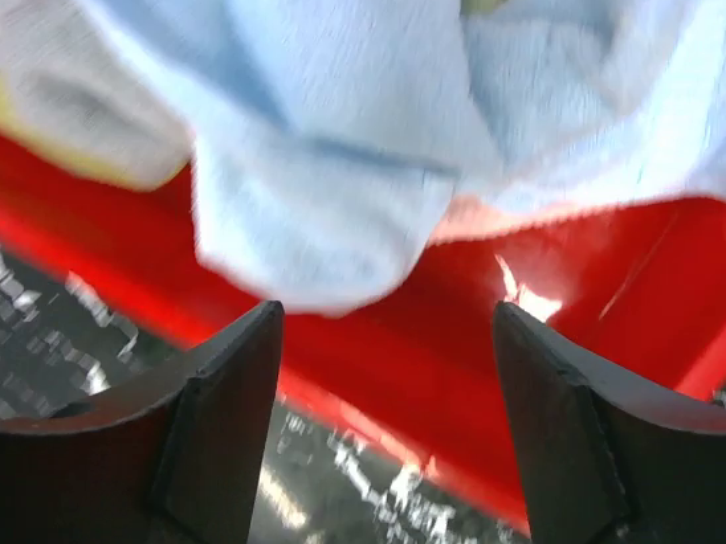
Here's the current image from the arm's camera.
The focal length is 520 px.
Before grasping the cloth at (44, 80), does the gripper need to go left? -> Yes
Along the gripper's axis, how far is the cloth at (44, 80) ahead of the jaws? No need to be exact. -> ~0.09 m
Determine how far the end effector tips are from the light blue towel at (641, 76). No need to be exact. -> ~0.10 m
